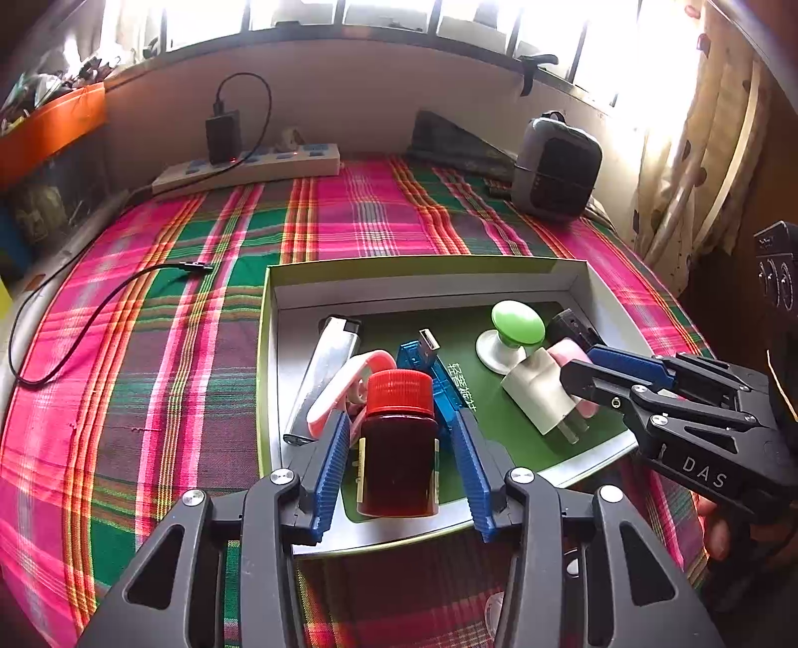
If the arm was aimed at the silver lighter but stopped at the white plug, on which side of its target did it miss, right or left?
Right

If the red cap seen at column 400, row 393 were pushed sideways until it fit snugly against the white plug, which way would it travel in the photo, left or right?
Right

